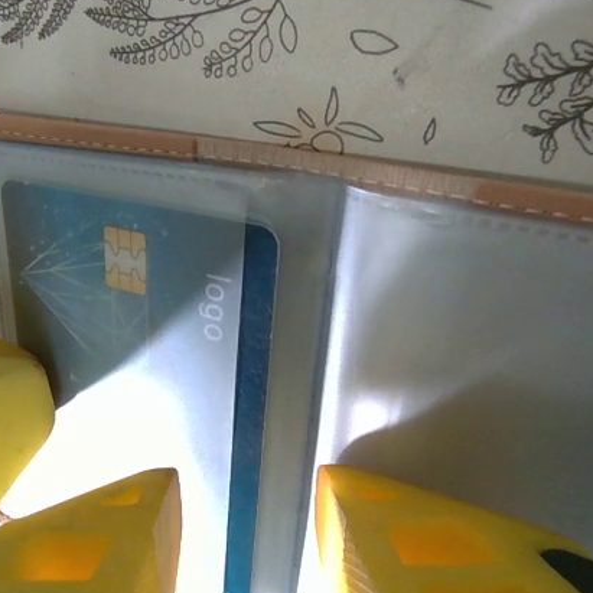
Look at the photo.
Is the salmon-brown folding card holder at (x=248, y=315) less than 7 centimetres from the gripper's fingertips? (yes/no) Yes.
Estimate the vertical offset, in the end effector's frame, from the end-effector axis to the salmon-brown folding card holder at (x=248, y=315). Up by 2.6 centimetres.
